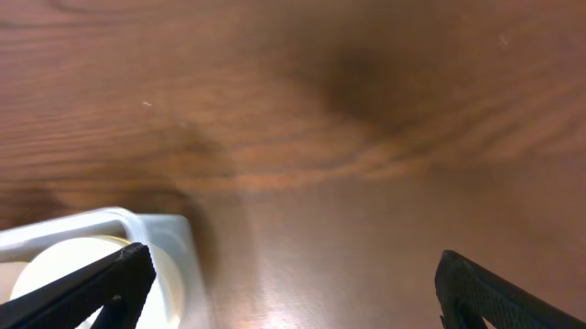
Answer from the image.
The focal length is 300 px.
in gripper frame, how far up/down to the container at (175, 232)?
105 mm down

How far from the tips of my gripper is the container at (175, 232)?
about 218 mm

